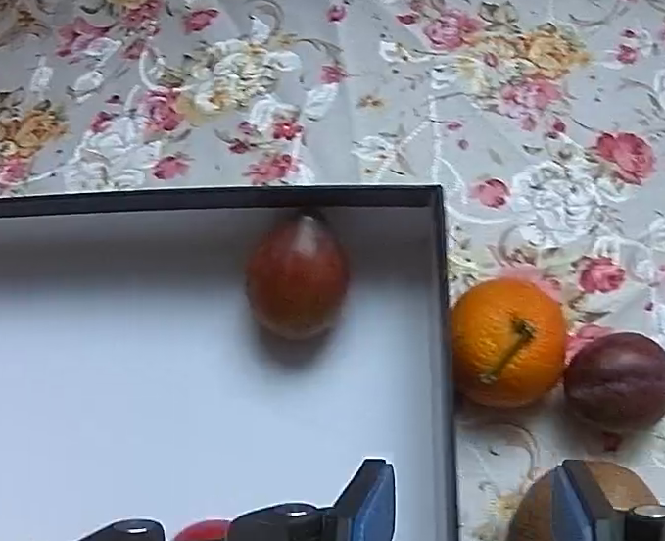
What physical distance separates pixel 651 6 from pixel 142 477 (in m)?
0.293

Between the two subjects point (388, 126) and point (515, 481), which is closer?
point (515, 481)

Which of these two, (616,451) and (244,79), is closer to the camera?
(616,451)

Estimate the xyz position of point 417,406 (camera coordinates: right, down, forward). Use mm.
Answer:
(28, 45, 241)

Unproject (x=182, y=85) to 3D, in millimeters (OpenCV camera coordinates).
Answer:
(-67, -79, 306)

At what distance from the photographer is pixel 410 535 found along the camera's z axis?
22.5cm

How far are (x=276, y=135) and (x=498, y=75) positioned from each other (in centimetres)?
9.4

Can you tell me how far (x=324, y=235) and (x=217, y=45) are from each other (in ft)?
0.407

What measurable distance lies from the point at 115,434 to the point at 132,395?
0.015 m

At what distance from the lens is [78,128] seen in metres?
0.304

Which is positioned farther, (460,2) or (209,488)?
(460,2)

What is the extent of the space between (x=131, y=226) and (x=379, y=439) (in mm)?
113

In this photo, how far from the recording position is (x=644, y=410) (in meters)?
0.215

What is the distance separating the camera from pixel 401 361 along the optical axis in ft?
0.811

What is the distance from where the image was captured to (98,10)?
1.074ft

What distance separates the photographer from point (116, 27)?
0.326 m

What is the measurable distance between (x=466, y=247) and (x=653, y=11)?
0.151 meters

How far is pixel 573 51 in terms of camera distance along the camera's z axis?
0.292 metres

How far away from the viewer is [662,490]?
0.735ft

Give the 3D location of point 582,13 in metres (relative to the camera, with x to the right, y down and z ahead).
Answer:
(0.108, -0.117, 0.301)

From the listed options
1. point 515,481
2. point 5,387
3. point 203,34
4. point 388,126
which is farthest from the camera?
point 203,34

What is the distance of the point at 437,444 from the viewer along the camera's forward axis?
0.750 ft

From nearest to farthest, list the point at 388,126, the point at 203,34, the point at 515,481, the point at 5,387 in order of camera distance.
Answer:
the point at 515,481, the point at 5,387, the point at 388,126, the point at 203,34
